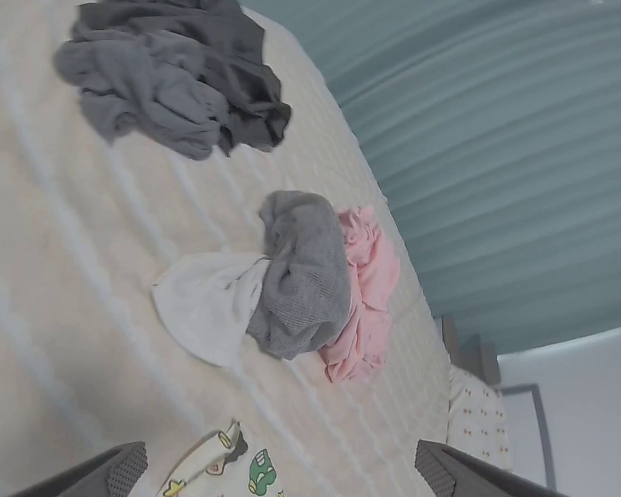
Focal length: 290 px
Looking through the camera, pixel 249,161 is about 45.0 cm away.
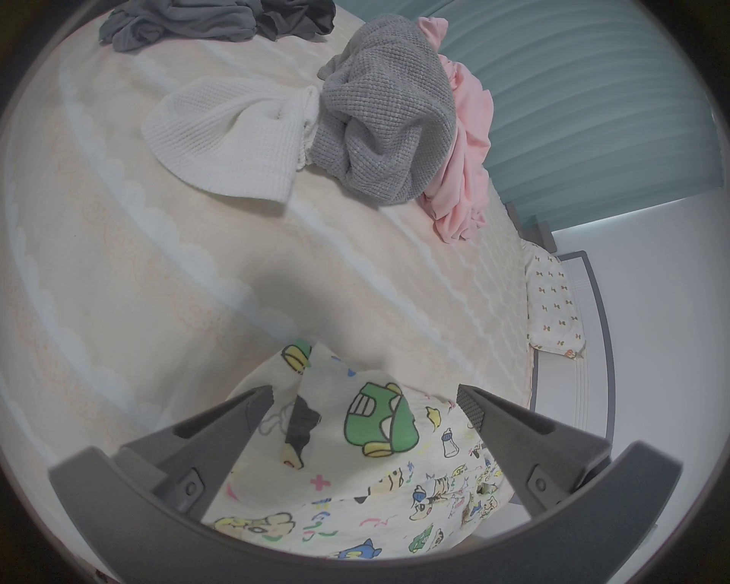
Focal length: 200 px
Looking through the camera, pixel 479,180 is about 25.3 cm away.
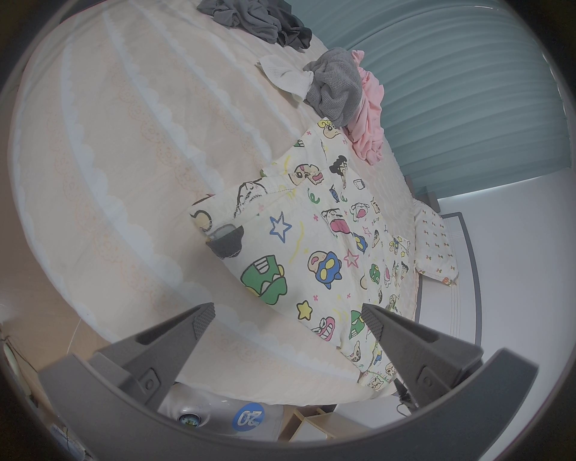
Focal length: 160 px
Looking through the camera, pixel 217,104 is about 13.6 cm away.
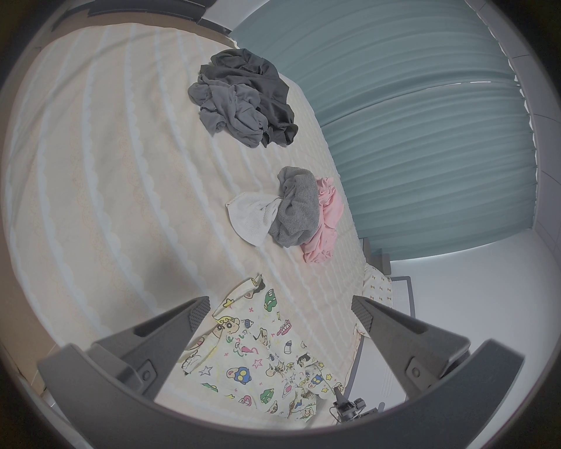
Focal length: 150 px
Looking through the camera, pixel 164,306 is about 16.2 cm away.
